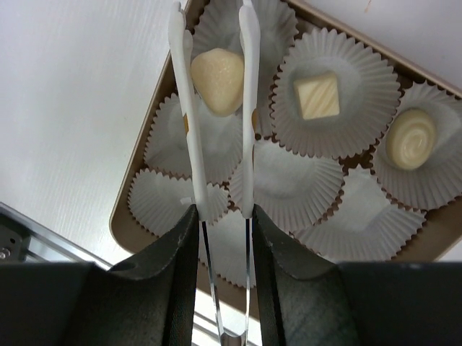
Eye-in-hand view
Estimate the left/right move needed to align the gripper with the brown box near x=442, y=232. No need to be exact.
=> Right by 13 cm.
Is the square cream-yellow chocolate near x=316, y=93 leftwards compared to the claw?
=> No.
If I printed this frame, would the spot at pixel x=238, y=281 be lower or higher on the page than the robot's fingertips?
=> Lower.
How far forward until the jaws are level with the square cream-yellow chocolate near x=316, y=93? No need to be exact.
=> 7 cm.
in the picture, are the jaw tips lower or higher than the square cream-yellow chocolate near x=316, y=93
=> Lower.
